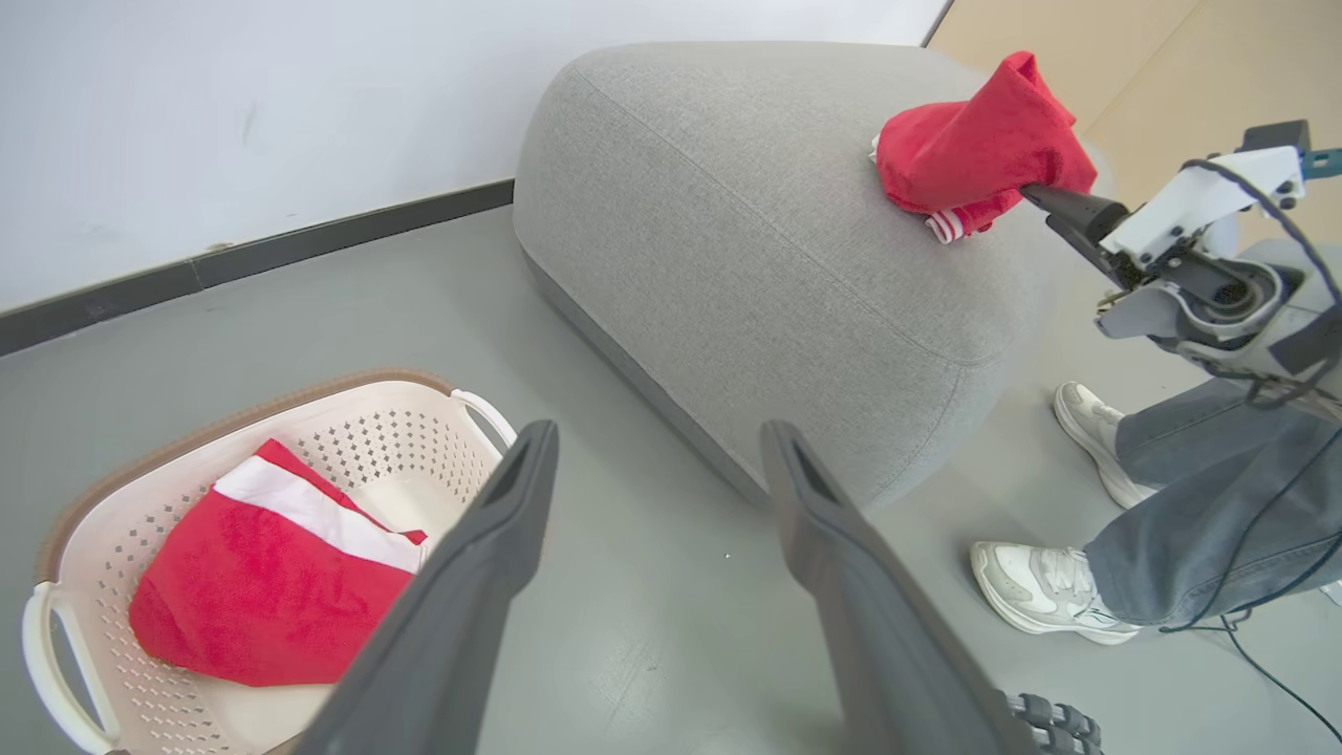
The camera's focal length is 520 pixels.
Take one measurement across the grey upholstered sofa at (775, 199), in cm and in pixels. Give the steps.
Physical size ≈ 51.3 cm
Edge pixels: (623, 46), (987, 413)
Size in pixels = √((987 − 623)² + (413 − 46)²) = 517 px
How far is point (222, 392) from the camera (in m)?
0.548
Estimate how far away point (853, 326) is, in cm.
41.7
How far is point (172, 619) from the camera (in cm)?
35.3
